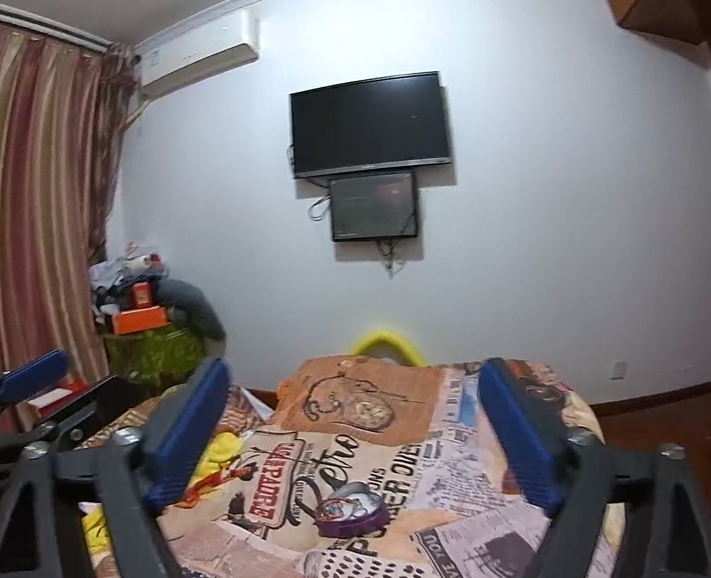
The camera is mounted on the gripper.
For this photo, is the surface at (496, 546) or the surface at (120, 42) closer to the camera? Use a full sentence.
In the depth comparison of the surface at (496, 546) and the surface at (120, 42), the closer one is the surface at (496, 546).
For this photo, is the surface at (349, 420) or the surface at (188, 146) closer to the camera? Use a full sentence.
In the depth comparison of the surface at (349, 420) and the surface at (188, 146), the closer one is the surface at (349, 420).
For this photo, is the surface at (450, 330) or the surface at (374, 434) closer to the camera? Use a full sentence.
In the depth comparison of the surface at (450, 330) and the surface at (374, 434), the closer one is the surface at (374, 434).
The surface at (200, 201) — depth (m)? Use a full sentence.
The range from the camera to the surface at (200, 201) is 1.85 m.
